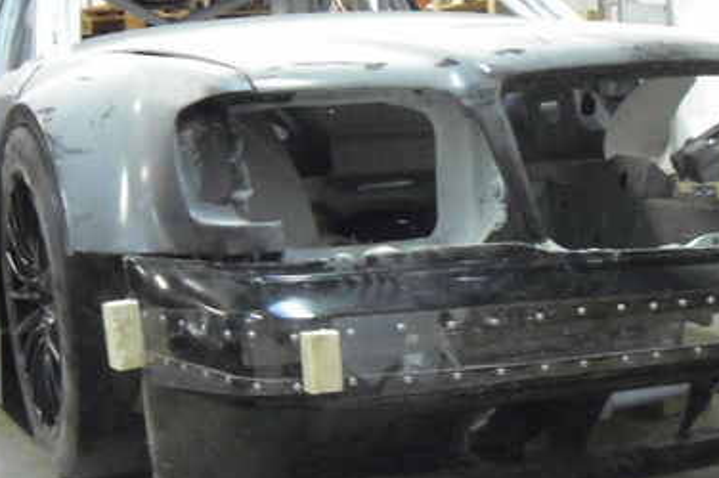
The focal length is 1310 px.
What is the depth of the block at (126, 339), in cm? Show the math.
Edge pixels: (119, 300), (128, 371)
Physical span ≈ 11.2 cm
Span in the image = √((128 − 119)² + (371 − 300)²) = 72 px
Depth = focal length × physical span / span in the image = 1310 × 11.2 / 72 = 203.8 cm
